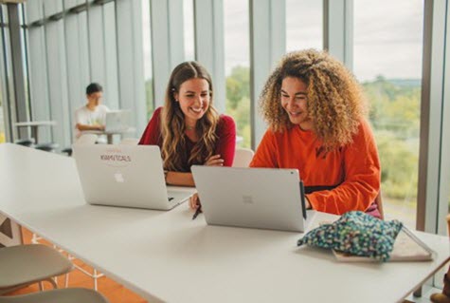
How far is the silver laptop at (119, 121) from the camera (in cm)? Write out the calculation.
Edges: (105, 121), (131, 121)
Physical size ≈ 29.9 cm
Size in pixels = 131 - 105 = 26 px
Focal length ≈ 450 px
Distance from the camera = focal length · physical size / size in pixels = 450 · 29.9 / 26 = 517.5 cm
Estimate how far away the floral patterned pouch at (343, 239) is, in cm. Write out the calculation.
Edges: (306, 232), (393, 248)
Physical size ≈ 22.7 cm
Size in pixels = √((393 - 306)² + (248 - 232)²) = 88 px
Distance from the camera = focal length · physical size / size in pixels = 450 · 22.7 / 88 = 116.1 cm
